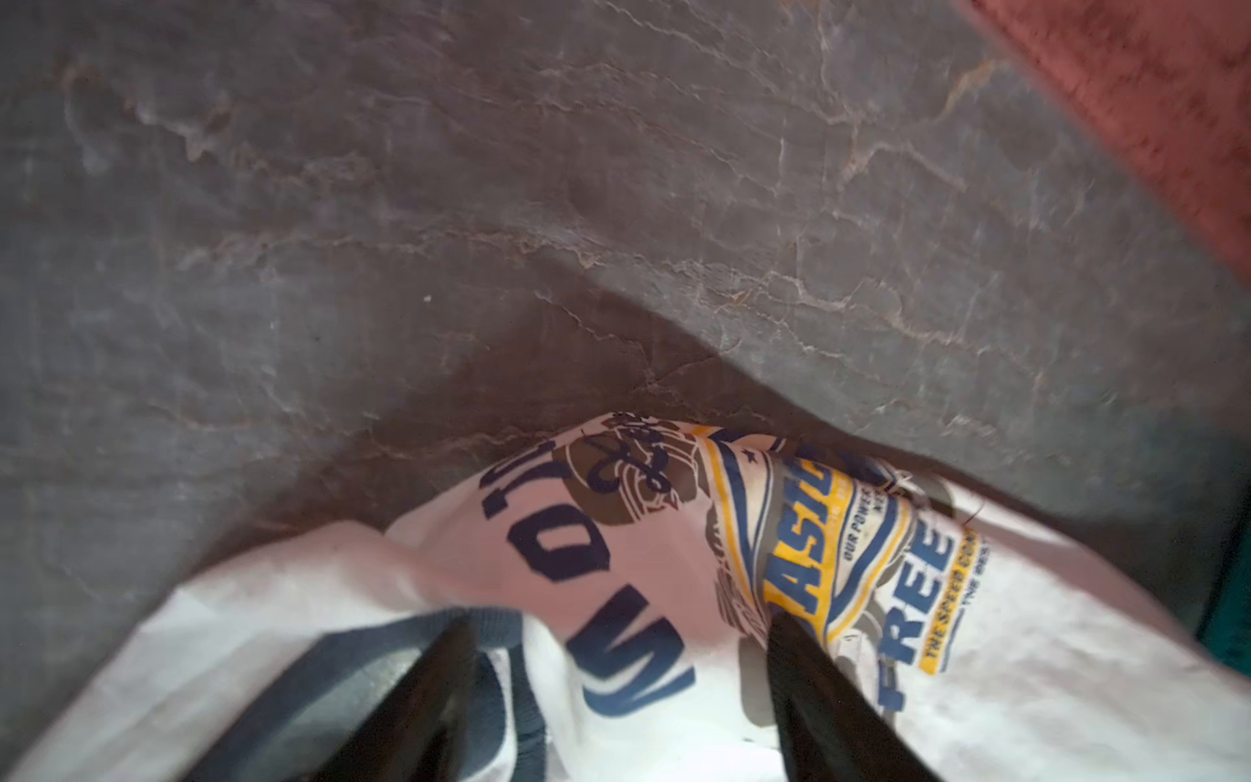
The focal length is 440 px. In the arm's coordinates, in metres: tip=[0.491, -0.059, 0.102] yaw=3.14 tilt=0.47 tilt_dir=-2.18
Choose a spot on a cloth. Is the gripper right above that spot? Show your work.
Cloth: pixel (649, 530)
Where the gripper would land: (611, 628)
Error right in the image ≈ 0.016 m
Error up in the image ≈ 0.012 m
Image right, in the arm's axes = (cos(yaw), sin(yaw)) = (cos(3.14), sin(3.14)) = (-1.000, 0.002)
Image up, in the arm's axes = (-sin(yaw), cos(yaw)) = (-0.002, -1.000)
Move = error right · image right + error up · image up = 0.016 · (-1.000, 0.002) + 0.012 · (-0.002, -1.000) = (-0.016, -0.012) m
New position = tip + move = (0.491, -0.059) + (-0.016, -0.012) = (0.475, -0.071) m
Distance to move = √((-0.016)² + (-0.012)²) = 0.02000 m
Lined up (within 0.02 m)? 0.02000 ≥ 0.02, so no
